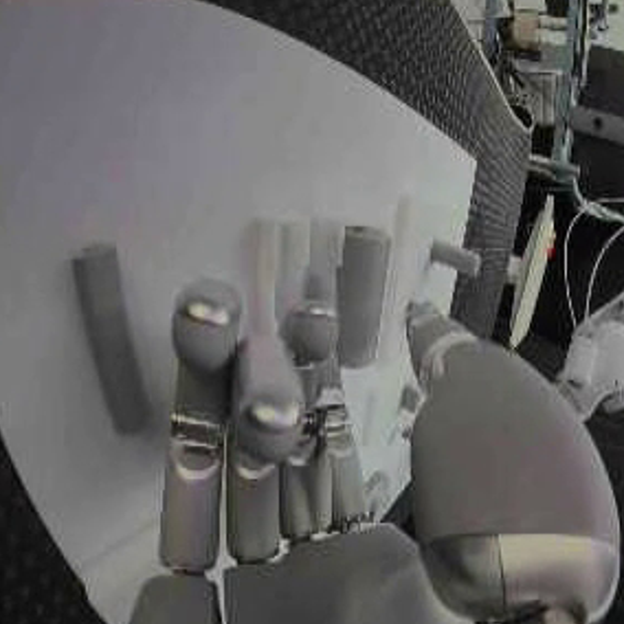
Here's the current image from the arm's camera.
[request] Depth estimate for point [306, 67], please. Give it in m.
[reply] 0.120m
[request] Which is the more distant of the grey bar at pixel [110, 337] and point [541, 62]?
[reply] point [541, 62]
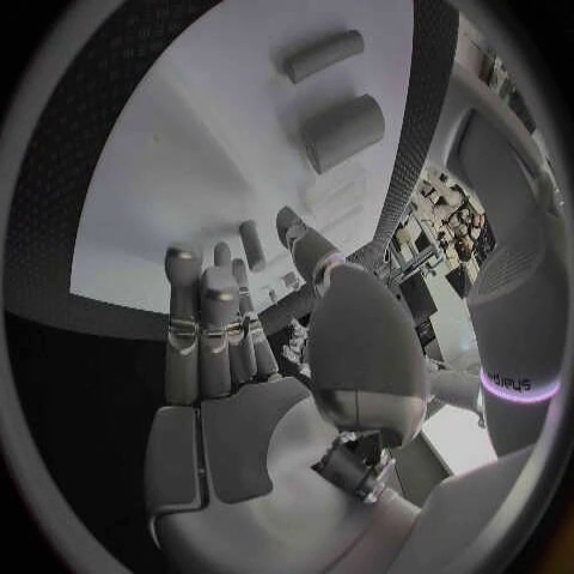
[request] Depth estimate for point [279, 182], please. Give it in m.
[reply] 0.136m
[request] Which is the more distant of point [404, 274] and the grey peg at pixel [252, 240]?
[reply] point [404, 274]
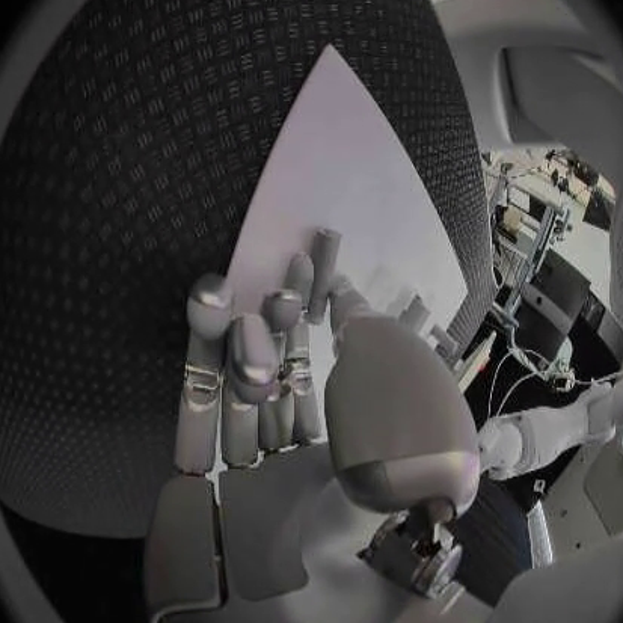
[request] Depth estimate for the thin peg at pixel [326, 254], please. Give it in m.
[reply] 0.117m
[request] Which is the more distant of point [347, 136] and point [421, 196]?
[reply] point [421, 196]
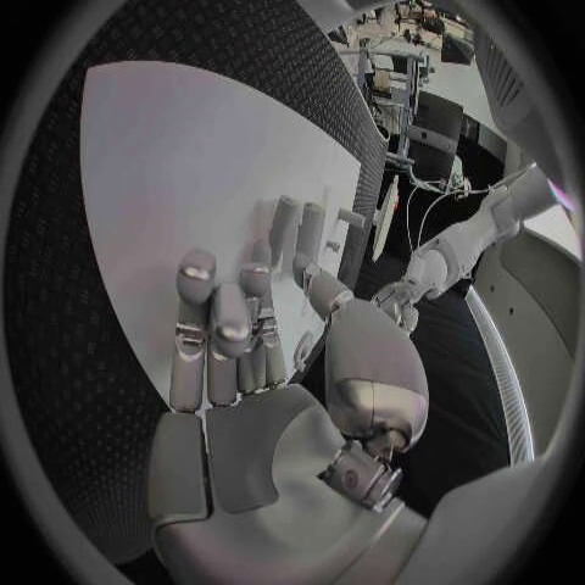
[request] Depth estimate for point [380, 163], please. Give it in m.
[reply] 0.439m
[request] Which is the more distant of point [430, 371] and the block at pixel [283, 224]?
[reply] point [430, 371]
